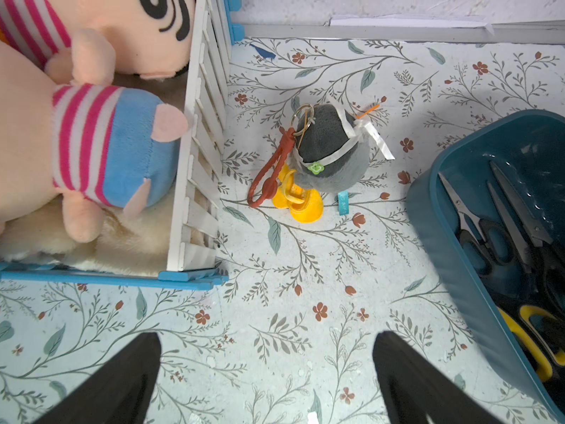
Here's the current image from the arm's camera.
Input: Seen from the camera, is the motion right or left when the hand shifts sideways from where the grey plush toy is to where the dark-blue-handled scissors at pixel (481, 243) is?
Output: right
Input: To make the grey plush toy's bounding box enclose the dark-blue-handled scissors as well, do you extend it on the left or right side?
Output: right
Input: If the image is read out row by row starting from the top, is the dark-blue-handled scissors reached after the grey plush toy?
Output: yes
